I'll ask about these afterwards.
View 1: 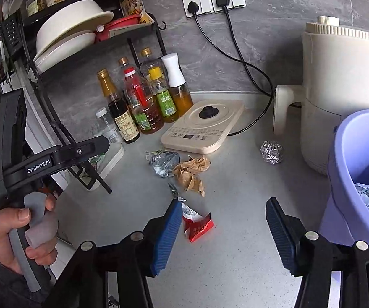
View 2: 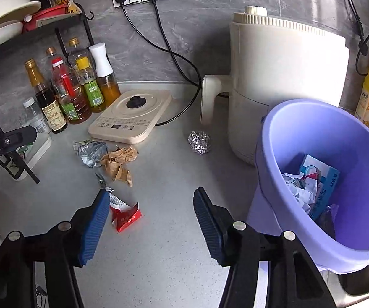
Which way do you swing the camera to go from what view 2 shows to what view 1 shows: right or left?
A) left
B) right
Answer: A
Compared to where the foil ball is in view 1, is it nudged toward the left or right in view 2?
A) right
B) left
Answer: B
